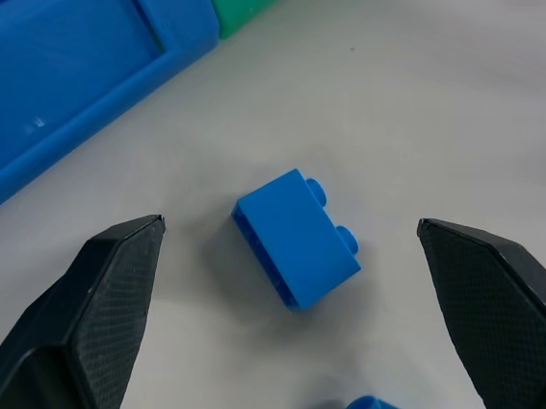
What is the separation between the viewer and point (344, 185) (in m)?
0.12

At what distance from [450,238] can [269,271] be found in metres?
0.05

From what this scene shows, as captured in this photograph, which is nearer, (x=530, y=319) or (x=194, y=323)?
(x=530, y=319)

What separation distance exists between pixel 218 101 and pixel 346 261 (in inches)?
2.41

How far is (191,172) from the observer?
113 mm

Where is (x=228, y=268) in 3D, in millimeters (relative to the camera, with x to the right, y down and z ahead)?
(-13, 18, 110)

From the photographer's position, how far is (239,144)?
0.12 metres

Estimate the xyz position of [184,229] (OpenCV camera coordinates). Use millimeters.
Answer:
(-26, 7, 110)

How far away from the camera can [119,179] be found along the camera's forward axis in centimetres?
10.7

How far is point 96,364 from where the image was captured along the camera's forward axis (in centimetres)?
6.1

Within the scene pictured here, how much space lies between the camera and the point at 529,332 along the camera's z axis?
6.3 centimetres

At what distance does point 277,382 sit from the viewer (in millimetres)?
104

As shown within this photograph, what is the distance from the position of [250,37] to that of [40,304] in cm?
9.7

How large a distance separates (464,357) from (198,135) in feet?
0.29

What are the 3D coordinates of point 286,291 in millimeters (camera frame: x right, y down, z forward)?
(4, 23, 101)

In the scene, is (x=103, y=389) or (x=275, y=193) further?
(x=275, y=193)

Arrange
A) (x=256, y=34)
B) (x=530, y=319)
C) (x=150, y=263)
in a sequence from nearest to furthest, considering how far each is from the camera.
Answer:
(x=530, y=319)
(x=150, y=263)
(x=256, y=34)

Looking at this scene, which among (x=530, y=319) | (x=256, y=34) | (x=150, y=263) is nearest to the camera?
(x=530, y=319)

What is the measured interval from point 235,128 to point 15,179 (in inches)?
2.40

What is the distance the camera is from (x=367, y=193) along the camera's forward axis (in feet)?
0.39

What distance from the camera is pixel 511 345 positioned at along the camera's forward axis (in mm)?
66

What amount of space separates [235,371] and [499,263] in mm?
71
